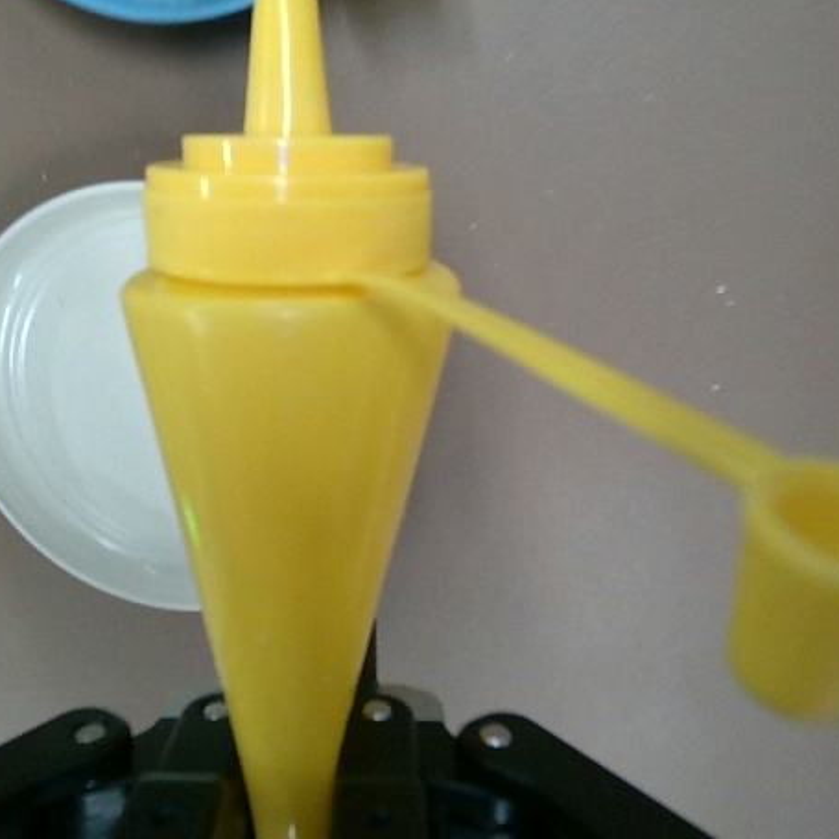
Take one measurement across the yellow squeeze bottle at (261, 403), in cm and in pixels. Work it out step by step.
Real span ≈ 3.7 cm
Edge pixels: (156, 430), (441, 358)
Apparent span = √((441 - 156)² + (430 - 358)²) = 294 px
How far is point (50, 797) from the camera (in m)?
0.10
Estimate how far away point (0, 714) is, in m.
0.42
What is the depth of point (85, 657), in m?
0.40
